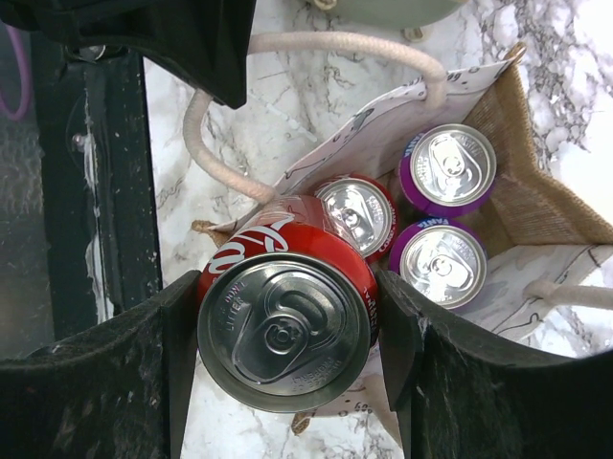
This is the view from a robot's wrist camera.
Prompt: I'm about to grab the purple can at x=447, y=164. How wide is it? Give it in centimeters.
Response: 6.0

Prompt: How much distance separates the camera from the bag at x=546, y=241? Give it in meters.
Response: 0.269

